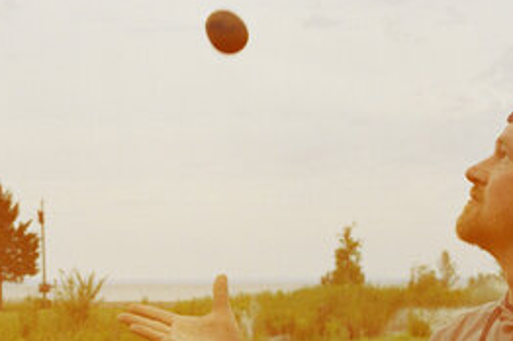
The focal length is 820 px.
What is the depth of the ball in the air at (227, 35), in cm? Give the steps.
Edge pixels: (227, 9), (227, 55)
Actual size: about 20.6 cm
Size in the image = 55 - 9 = 46 px
Distance = focal length * actual size / size in the image = 820 * 20.6 / 46 = 367.2 cm
